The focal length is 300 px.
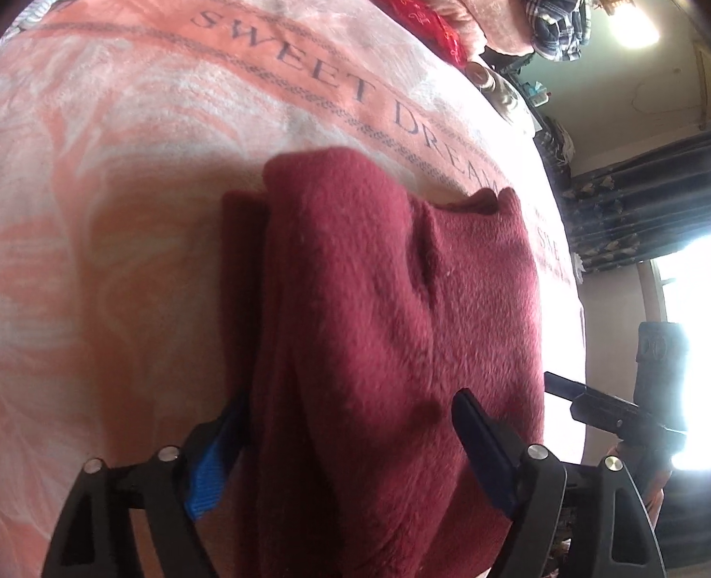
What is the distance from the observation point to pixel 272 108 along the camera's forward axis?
6.59 inches

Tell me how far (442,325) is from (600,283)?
2451 millimetres

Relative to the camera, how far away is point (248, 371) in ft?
0.41

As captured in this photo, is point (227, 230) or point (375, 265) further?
point (227, 230)

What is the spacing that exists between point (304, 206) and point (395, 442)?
0.284 feet

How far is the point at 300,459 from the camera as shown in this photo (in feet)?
0.29

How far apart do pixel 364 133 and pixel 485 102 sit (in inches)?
19.18

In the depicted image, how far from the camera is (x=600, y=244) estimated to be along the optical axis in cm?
169.6

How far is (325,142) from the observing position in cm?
18.7

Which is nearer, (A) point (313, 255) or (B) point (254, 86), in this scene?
(A) point (313, 255)

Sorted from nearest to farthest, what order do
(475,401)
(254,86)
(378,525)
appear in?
(378,525)
(475,401)
(254,86)

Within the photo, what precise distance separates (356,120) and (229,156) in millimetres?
121

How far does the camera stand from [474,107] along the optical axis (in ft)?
1.41

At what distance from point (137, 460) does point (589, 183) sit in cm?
288.2

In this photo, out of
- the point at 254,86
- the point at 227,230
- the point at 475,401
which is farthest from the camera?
the point at 254,86

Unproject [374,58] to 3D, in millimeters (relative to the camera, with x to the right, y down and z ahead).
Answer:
(24, -282, 281)

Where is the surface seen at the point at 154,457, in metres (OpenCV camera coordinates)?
(-0.058, 0.047, 0.060)

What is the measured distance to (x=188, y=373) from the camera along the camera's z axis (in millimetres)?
108

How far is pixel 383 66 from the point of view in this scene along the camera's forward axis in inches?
11.24

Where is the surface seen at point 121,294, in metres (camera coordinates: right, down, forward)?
(-0.098, 0.000, 0.096)

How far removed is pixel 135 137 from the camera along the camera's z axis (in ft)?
0.35

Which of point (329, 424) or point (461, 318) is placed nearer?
point (329, 424)

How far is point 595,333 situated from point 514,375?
7.687 feet
